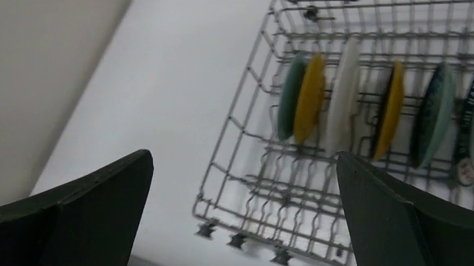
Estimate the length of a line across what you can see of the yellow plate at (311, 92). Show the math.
Physical size ≈ 13.6 cm
Edge pixels: (300, 143), (320, 55)
Size in pixels = √((320 − 300)² + (143 − 55)²) = 90 px
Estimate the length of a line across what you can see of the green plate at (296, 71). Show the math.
Physical size ≈ 13.2 cm
Edge pixels: (281, 140), (299, 54)
Size in pixels = √((299 − 281)² + (140 − 54)²) = 88 px
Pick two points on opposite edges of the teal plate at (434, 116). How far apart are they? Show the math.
Physical size ≈ 13.6 cm
Edge pixels: (416, 166), (450, 71)
Size in pixels = √((450 − 416)² + (166 − 71)²) = 101 px
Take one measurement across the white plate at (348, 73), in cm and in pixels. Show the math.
Physical size ≈ 16.3 cm
Edge pixels: (334, 153), (353, 37)
Size in pixels = √((353 − 334)² + (153 − 37)²) = 118 px
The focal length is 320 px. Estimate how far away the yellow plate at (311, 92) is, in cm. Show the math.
Distance from the camera = focal length × physical size / size in pixels = 320 × 13.6 / 90 = 48.4 cm
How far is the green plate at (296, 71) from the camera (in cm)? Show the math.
Distance from the camera = focal length × physical size / size in pixels = 320 × 13.2 / 88 = 48.0 cm
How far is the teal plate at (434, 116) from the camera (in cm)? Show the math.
Distance from the camera = focal length × physical size / size in pixels = 320 × 13.6 / 101 = 43.1 cm
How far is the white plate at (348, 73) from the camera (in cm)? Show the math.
Distance from the camera = focal length × physical size / size in pixels = 320 × 16.3 / 118 = 44.2 cm
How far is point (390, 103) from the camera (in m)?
0.391
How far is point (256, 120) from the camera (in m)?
0.626
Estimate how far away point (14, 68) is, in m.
0.777
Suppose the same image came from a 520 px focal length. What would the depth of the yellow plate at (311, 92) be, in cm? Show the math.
Distance from the camera = focal length × physical size / size in pixels = 520 × 13.6 / 90 = 78.6 cm
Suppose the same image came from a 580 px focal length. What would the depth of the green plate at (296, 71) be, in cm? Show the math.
Distance from the camera = focal length × physical size / size in pixels = 580 × 13.2 / 88 = 87.0 cm
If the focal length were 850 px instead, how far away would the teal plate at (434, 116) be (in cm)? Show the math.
Distance from the camera = focal length × physical size / size in pixels = 850 × 13.6 / 101 = 114.5 cm
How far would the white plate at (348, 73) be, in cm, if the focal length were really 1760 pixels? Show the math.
Distance from the camera = focal length × physical size / size in pixels = 1760 × 16.3 / 118 = 243.1 cm
